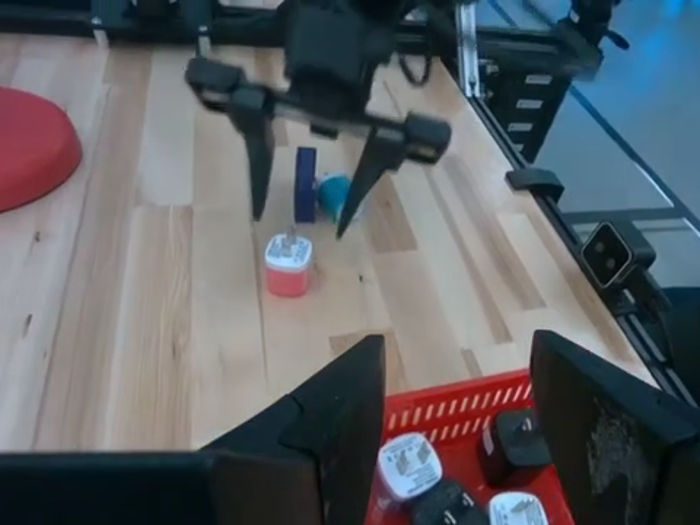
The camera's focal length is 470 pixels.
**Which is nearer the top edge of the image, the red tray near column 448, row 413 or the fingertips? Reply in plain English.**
The fingertips are closer to the top edge than the red tray near column 448, row 413.

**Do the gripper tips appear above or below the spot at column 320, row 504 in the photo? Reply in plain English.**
The gripper tips appear above the spot at column 320, row 504 in the photo.

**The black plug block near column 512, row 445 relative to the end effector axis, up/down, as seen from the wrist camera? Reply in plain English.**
The vertical component of the black plug block near column 512, row 445's offset from the gripper axis, in the wrist image, is 12.4 cm down.

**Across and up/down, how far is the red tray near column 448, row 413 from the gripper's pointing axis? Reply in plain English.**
To center the red tray near column 448, row 413 on the tool axis, the gripper moves 0.5 cm to the right and 11.3 cm down.

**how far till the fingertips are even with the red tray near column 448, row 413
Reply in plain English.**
Depth-wise, along the approach, the red tray lies in front of the fingers by 12.6 cm.

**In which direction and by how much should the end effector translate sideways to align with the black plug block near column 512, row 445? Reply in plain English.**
I need to move sideways to line up with the black plug block near column 512, row 445, and the move is 4.0 cm to the right.

